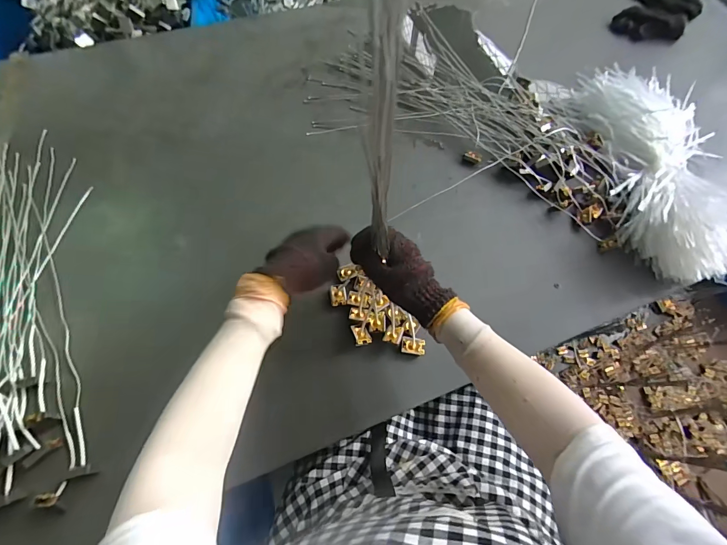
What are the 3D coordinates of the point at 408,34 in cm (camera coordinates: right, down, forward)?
(11.8, -62.1, 89.9)

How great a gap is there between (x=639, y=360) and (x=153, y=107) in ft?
5.96

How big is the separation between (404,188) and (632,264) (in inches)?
18.17

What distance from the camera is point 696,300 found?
135.5cm

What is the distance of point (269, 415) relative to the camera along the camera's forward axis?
1.821 ft

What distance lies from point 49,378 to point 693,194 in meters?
1.05

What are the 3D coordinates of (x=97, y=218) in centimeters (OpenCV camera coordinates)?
(-48.2, -10.1, 68.5)

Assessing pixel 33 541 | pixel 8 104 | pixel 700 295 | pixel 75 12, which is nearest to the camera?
pixel 33 541

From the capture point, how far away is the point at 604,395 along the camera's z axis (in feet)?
4.38

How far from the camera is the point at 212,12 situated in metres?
1.14

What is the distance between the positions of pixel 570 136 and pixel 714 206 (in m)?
0.29

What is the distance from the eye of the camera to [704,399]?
53.61 inches

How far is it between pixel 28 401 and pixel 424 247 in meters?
0.65

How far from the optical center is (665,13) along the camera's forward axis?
0.90 metres

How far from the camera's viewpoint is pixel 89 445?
53.6 centimetres

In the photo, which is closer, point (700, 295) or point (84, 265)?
point (84, 265)

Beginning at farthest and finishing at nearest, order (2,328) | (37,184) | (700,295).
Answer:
(700,295) → (37,184) → (2,328)

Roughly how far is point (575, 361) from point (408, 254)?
122.3cm

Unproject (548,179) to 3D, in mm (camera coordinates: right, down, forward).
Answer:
(371, -187, 688)

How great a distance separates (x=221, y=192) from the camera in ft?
2.45

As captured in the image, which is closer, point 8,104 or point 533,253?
point 533,253

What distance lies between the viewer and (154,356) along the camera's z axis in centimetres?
62.0

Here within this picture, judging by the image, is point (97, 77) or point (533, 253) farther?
point (97, 77)
